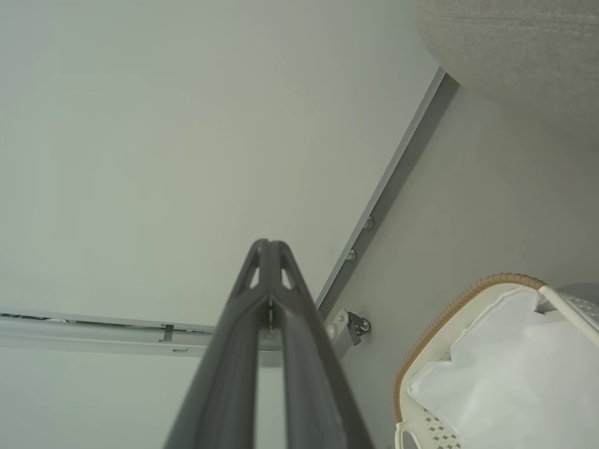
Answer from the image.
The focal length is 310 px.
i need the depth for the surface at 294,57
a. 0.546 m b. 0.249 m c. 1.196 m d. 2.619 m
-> a.
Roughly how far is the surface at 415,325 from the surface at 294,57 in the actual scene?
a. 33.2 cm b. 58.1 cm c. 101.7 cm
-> b.
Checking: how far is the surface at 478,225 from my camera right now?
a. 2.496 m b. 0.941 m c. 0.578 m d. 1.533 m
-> c.
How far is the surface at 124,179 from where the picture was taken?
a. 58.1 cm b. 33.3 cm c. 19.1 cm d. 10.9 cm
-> a.
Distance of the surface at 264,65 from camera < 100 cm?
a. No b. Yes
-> b.
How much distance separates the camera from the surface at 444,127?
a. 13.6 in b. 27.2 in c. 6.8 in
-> b.
